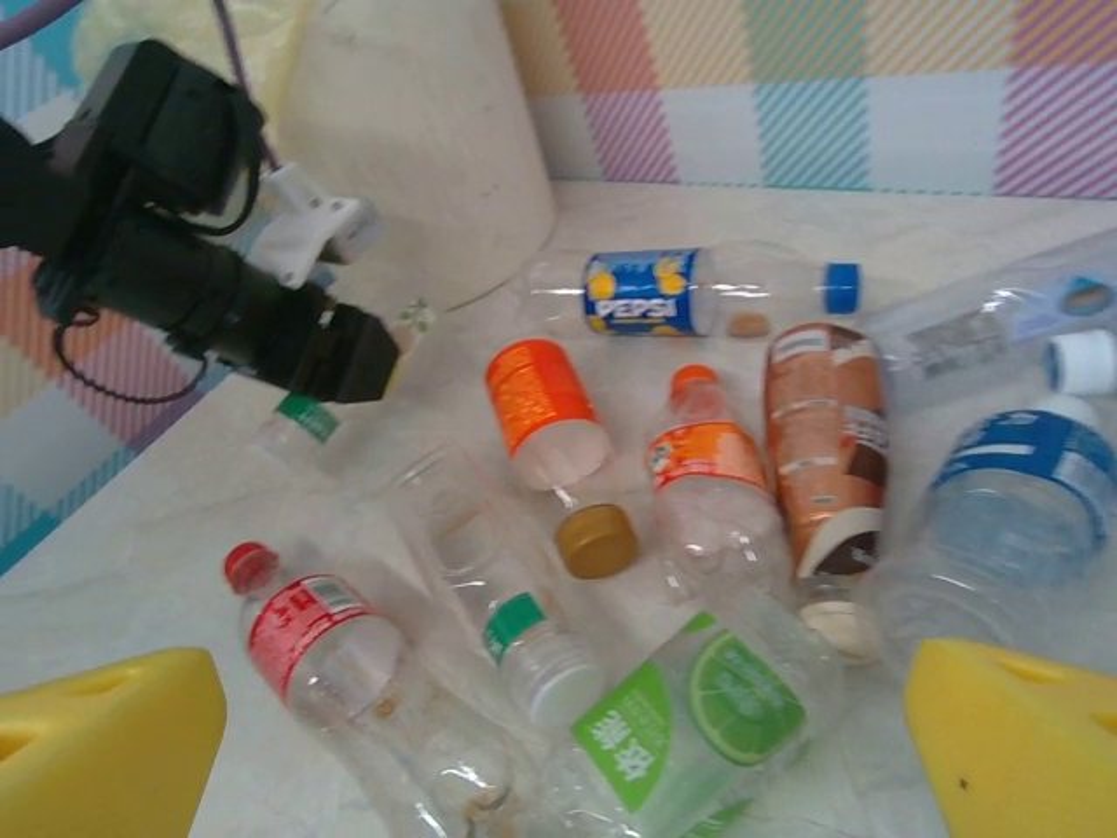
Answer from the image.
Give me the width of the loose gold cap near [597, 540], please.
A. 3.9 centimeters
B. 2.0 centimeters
A

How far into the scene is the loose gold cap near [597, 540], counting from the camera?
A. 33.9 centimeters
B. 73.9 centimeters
A

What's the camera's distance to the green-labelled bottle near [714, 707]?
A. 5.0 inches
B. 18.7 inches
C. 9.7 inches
C

